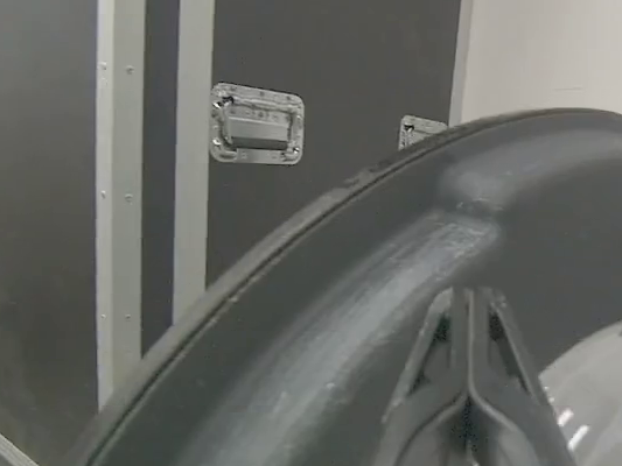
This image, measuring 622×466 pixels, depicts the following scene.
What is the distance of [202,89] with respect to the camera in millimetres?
798

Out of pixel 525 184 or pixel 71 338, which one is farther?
pixel 71 338

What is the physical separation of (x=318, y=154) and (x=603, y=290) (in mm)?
779

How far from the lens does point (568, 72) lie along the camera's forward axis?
39.68 inches

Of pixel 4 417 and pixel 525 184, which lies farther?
pixel 4 417

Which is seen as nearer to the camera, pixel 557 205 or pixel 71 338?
pixel 557 205

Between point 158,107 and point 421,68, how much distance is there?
52.7 centimetres

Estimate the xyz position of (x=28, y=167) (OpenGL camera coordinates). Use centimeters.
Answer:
(-37.0, 8.6, -90.1)

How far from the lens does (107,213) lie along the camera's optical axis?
0.75m

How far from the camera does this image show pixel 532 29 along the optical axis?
3.489ft

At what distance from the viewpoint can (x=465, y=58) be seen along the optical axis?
3.859 feet

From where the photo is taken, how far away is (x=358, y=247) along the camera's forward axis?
16.6 cm

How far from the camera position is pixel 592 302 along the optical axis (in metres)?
0.18

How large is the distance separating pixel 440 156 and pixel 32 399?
95.3 cm

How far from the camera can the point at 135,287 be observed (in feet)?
2.55

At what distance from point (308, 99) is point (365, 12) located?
0.627ft

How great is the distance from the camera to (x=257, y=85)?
2.793 ft

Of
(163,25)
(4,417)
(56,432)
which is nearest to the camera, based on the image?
(163,25)

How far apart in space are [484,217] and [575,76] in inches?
38.78

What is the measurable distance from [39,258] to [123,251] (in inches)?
8.07

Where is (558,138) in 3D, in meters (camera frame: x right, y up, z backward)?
(0.085, 0.034, -0.189)

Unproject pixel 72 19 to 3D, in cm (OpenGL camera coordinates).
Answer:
(-27.1, 25.1, -78.0)

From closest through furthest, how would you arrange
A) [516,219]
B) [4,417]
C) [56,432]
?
1. [516,219]
2. [56,432]
3. [4,417]
